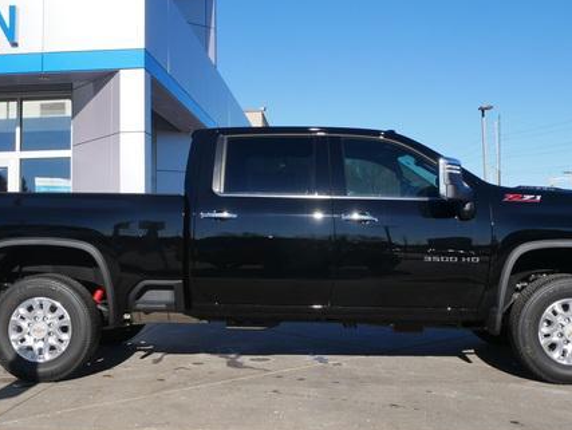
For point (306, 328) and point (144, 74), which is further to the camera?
point (144, 74)

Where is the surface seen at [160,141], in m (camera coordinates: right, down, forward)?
(-3.00, -1.76, 15.47)

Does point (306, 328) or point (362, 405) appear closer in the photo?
point (362, 405)

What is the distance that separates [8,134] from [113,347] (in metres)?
6.42

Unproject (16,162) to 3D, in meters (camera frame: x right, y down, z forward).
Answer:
(-4.78, -0.93, 11.56)

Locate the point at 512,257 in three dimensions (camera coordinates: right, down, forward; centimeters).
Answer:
(183, 34, 529)

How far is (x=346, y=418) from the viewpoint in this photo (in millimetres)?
4547

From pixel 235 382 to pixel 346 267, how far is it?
4.43 feet

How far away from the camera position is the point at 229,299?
547cm

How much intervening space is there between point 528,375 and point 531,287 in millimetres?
800

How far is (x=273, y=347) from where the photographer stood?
6940mm

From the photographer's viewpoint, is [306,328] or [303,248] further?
[306,328]

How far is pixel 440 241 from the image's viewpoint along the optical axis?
209 inches

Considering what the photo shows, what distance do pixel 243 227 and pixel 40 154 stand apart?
746 cm

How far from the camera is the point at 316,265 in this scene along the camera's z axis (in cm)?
536

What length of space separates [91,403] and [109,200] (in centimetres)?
162

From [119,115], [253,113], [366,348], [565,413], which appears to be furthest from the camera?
[253,113]

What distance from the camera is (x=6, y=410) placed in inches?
190

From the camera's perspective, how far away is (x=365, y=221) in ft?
17.5

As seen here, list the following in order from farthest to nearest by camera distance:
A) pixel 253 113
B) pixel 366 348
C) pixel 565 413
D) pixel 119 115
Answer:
1. pixel 253 113
2. pixel 119 115
3. pixel 366 348
4. pixel 565 413

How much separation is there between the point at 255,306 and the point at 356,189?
1.29 metres

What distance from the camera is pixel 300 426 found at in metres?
4.39

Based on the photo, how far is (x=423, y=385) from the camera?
5.43 m
